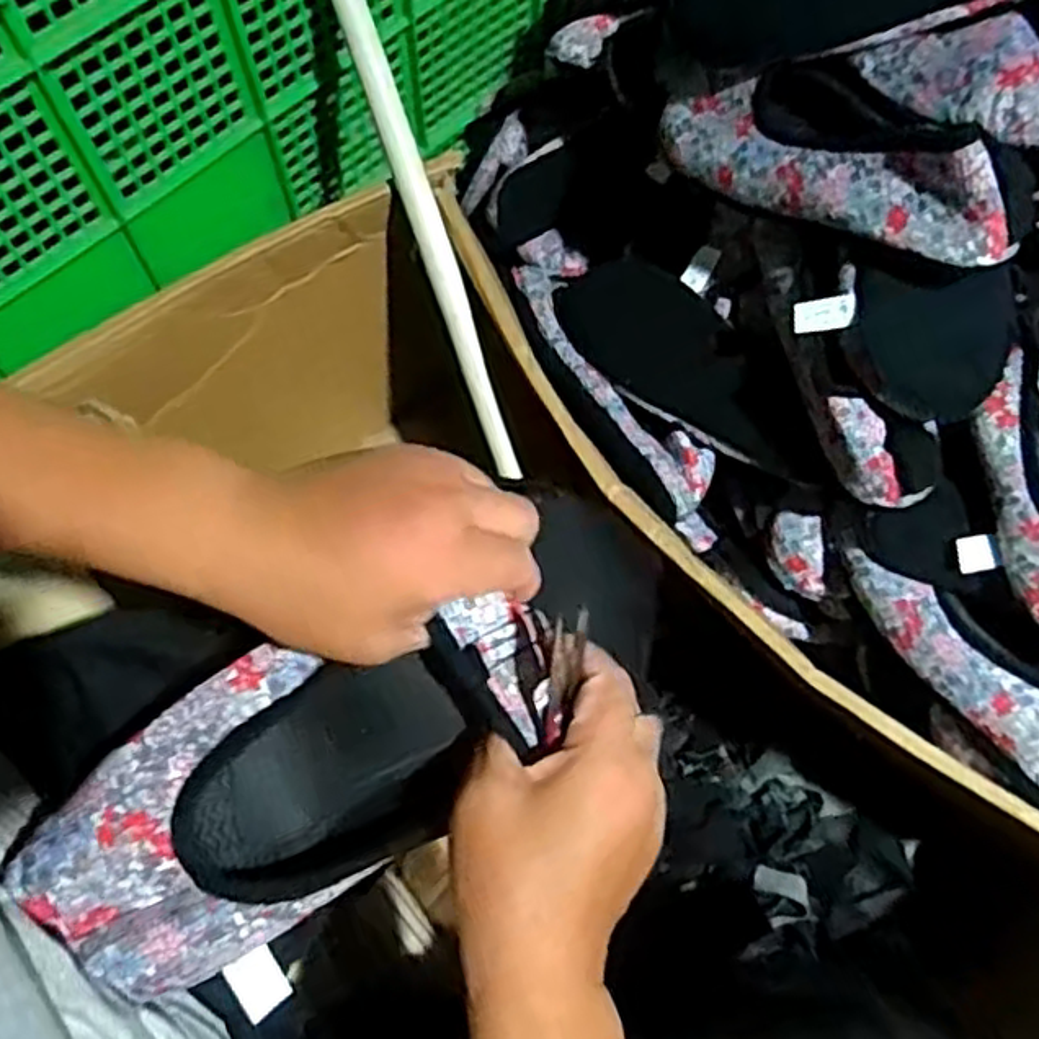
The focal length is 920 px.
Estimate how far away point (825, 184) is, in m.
0.538
